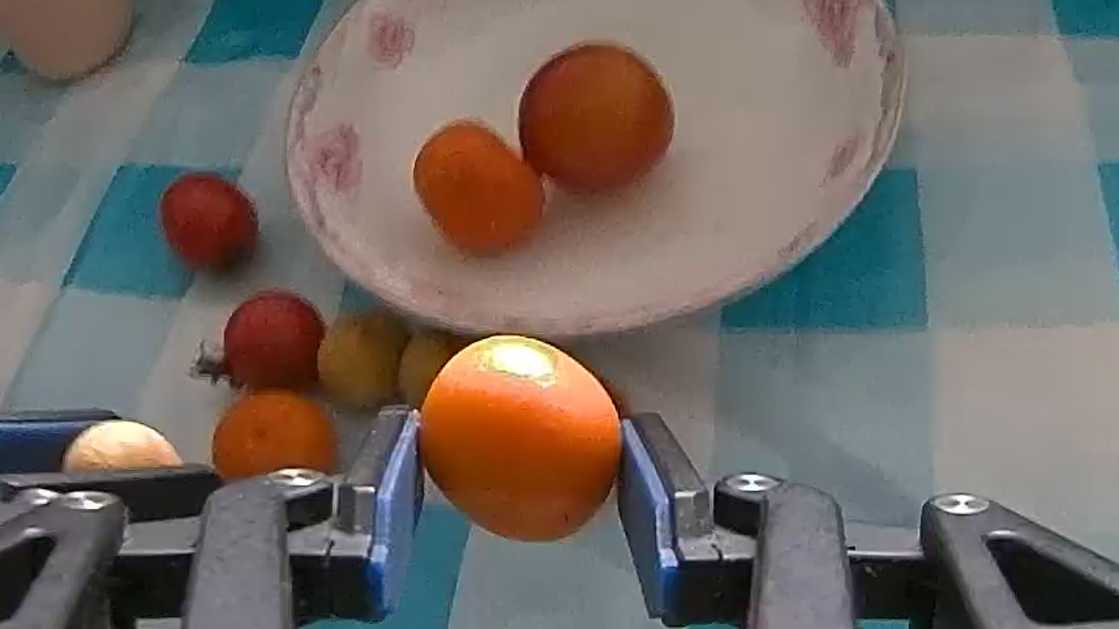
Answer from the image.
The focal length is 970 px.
Is the claim 'the small orange at x=519, y=431 is nearer the camera than the small yellow fruit at x=360, y=354' true?
A. yes
B. no
A
If an editor dragged the two together until they overlapped, respecting occlusion by depth, which of the small orange at x=519, y=431 or the small yellow fruit at x=360, y=354 would stay fully visible?
A. the small orange
B. the small yellow fruit
A
With the photo rotated by two full turns, is the small orange at x=519, y=431 to the left or right of the red tomato at x=208, y=218?
A. right
B. left
A
Reading the image line by line, starting at the top like a page of text, which of the red tomato at x=208, y=218 or the small yellow fruit at x=360, y=354 comes earlier?
A. the red tomato
B. the small yellow fruit
A
Which side of the small orange at x=519, y=431 needs a block so the red tomato at x=208, y=218 can't slide sideways into it, right or left, from the camera's view?
A. right
B. left
B
Which direction, left or right, would you tug the small yellow fruit at x=360, y=354 to get it farther from the middle of the image?
A. right
B. left
B
